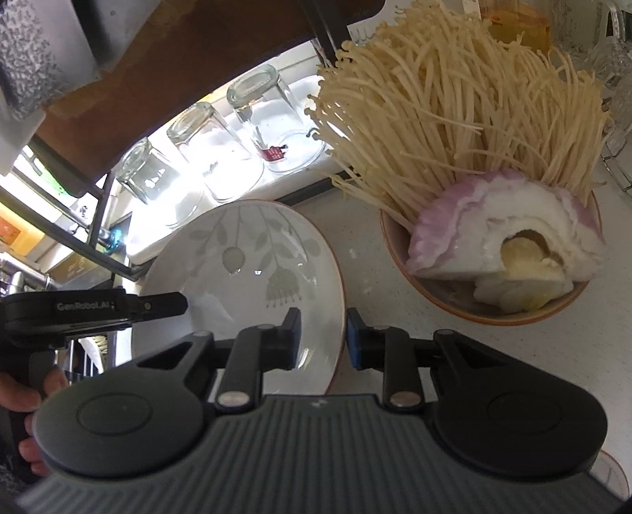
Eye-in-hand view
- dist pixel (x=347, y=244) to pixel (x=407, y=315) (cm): 7
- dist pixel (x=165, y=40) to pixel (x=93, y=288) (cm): 35
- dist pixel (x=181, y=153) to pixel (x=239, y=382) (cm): 26
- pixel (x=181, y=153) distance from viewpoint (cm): 26
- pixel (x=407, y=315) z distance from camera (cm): 18
